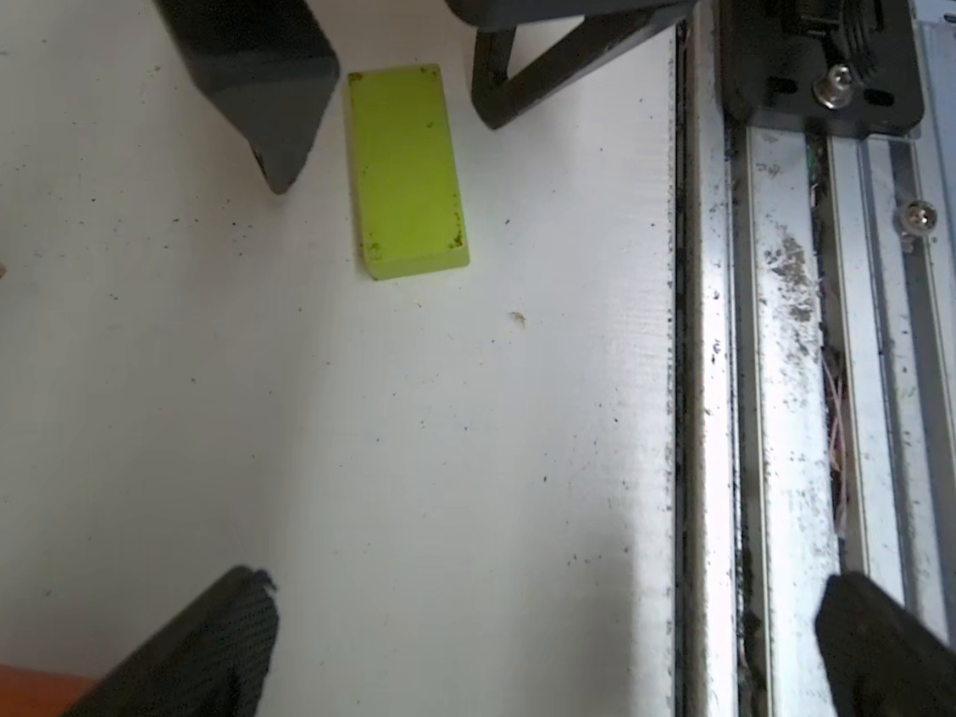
Measured across, the green block located at (x=408, y=199) comes to 0.029 meters.
At full length, the green block located at (x=408, y=199) measures close to 0.061 meters.
